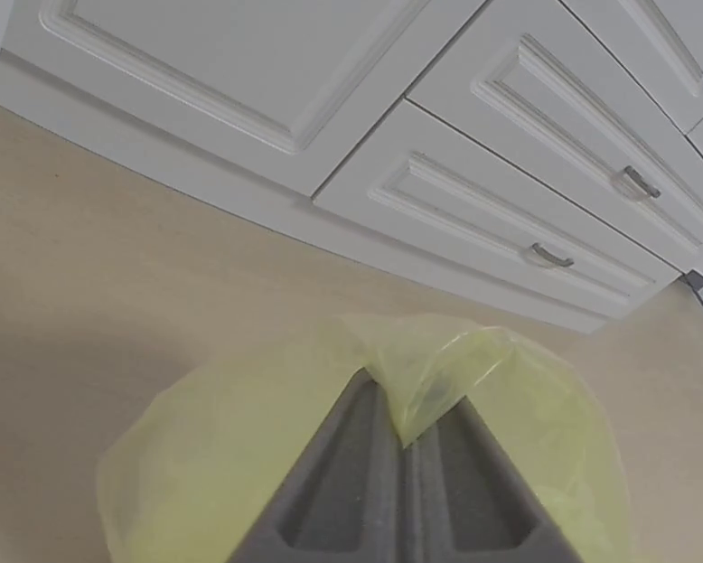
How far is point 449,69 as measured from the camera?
0.434 m

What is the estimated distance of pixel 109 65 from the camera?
401 millimetres

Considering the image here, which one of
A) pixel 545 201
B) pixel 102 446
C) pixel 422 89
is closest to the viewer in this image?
pixel 102 446

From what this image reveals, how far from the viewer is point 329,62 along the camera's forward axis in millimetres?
422

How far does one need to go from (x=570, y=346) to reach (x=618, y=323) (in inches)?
14.33

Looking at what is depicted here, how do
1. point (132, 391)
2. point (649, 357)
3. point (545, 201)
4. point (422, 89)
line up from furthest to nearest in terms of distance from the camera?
point (649, 357) > point (545, 201) > point (422, 89) > point (132, 391)

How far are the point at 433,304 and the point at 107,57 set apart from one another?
0.574m

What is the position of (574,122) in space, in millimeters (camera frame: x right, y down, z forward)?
(272, -182, 506)

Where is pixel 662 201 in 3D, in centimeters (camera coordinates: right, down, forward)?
(50.0, -10.3, 65.5)

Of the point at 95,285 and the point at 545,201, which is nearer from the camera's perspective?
the point at 95,285

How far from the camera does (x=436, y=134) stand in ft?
1.653

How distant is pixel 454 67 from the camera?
1.419 feet

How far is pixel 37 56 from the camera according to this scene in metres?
0.384

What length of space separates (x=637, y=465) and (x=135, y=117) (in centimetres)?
102.5

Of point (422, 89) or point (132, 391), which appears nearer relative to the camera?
point (132, 391)

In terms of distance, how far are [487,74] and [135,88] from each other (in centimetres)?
36.9

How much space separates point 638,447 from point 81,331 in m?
0.989

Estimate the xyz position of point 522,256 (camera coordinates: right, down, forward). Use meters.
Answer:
(0.270, -0.032, 0.723)

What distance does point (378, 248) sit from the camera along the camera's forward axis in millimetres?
675

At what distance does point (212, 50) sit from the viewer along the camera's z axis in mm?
401

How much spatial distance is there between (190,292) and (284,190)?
0.541 ft

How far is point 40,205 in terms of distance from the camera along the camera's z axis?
0.429 m
